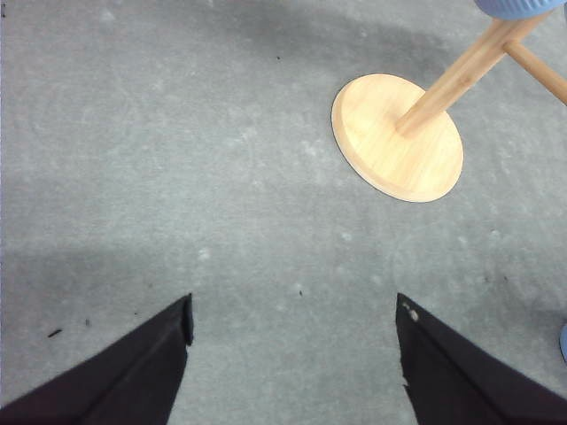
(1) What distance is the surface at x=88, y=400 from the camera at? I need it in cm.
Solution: 7.4 cm
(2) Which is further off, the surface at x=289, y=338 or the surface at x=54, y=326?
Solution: the surface at x=289, y=338
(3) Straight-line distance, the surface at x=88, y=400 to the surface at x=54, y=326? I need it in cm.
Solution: 21.0 cm
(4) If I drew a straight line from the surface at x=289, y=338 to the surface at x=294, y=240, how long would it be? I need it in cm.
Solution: 7.9 cm
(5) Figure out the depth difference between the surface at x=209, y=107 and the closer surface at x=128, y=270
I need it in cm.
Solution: 8.1 cm
